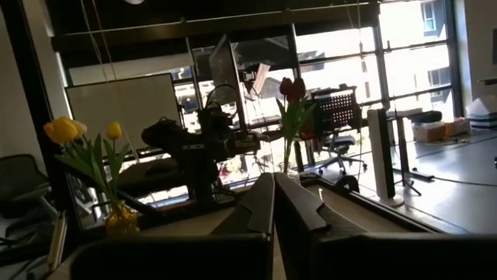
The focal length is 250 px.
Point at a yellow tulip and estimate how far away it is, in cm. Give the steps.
Pixel: (64, 128)
Edge pixels: (63, 117), (67, 142)
Size in pixels = sqrt((67 - 63)^2 + (142 - 117)^2) = 25 px
Real size: about 4.9 cm
Depth = focal length * real size / size in pixels = 250 * 4.9 / 25 = 49.0 cm
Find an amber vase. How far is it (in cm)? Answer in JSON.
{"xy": [121, 221], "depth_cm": 54.4}
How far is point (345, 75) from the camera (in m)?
4.173
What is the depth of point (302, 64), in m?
3.997
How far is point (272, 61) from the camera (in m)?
3.949
